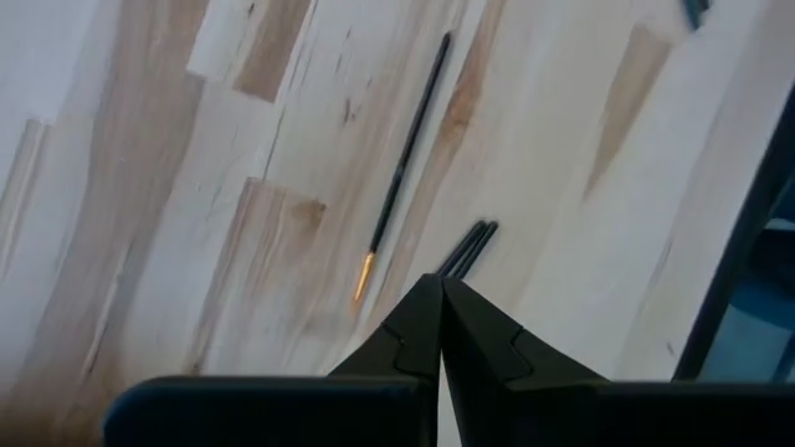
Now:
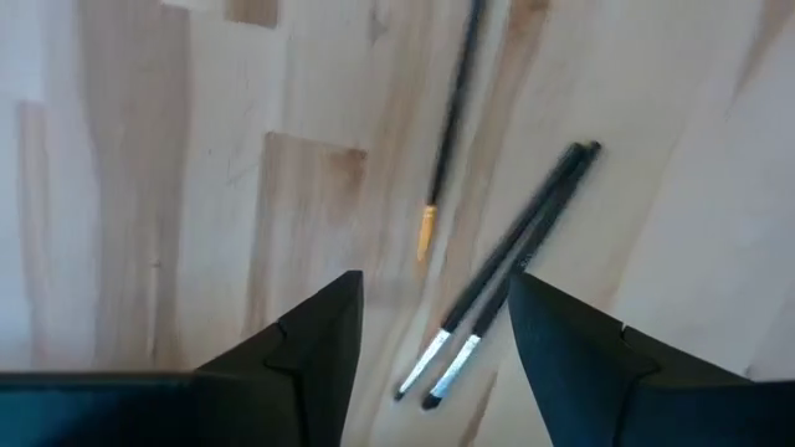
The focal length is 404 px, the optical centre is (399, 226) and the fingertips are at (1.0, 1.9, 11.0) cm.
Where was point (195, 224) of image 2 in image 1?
[166, 246]
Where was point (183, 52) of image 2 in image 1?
[193, 108]
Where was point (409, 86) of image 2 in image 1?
[366, 161]
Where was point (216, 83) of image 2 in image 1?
[215, 135]
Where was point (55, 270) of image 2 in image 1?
[11, 270]
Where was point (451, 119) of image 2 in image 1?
[395, 189]
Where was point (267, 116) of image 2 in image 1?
[252, 165]
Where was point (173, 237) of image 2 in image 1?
[142, 255]
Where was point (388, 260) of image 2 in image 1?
[329, 297]
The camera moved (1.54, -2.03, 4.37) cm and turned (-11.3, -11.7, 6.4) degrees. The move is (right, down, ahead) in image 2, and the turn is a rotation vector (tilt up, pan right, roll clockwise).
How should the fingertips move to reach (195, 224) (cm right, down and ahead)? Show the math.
Same point in image 1: (166, 246)
Lens distortion: small
Without the rotation = (166, 246) rotated by (11.3, 11.7, -6.4) degrees = (264, 187)
Disparity in x = 264 − 195 = 69 px
Pixels from centre = 264 − 399 = -135 px
Depth = (focal length × move right − pixels from centre × move ahead) ÷ disparity = (404 × 1.54 − (-135) × 4.37) ÷ 69 = (622.16 − (-589.95)) ÷ 69 = 1212.11 ÷ 69 = 17.6 cm
Right of the camera = (x − centre x) × depth ÷ focal length = (195 − 399) × 17.6 ÷ 404 = -8.9 cm
Down from the camera = (y − centre y) × depth ÷ focal length = (224 − 226) × 17.6 ÷ 404 = -0.1 cm
Offset = (right, down, depth) − fingertips = (-8.9, -0.1, 17.6) − (1.0, 1.9, 11.0) = (-9.9, -2.0, 6.6) cm
Between the fingers? no
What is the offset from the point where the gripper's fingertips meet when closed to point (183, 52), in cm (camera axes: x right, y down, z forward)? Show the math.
Same point in image 1: (193, 108)
Lens distortion: small
Without the rotation = (193, 108) rotated by (11.3, 11.7, -6.4) degrees = (262, 49)
Disparity in x = 262 − 183 = 79 px
Pixels from centre = 262 − 399 = -137 px
Depth = (focal length × move right − pixels from centre × move ahead) ÷ disparity = (404 × 1.54 − (-137) × 4.37) ÷ 79 = (622.16 − (-598.69)) ÷ 79 = 1220.85 ÷ 79 = 15.5 cm
Right of the camera ≈ -8.5 cm
Down from the camera ≈ -6.7 cm
Offset = (right, down, depth) − fingertips = (-8.5, -6.7, 15.5) − (1.0, 1.9, 11.0) = (-9.5, -8.6, 4.5) cm
Between the fingers? no
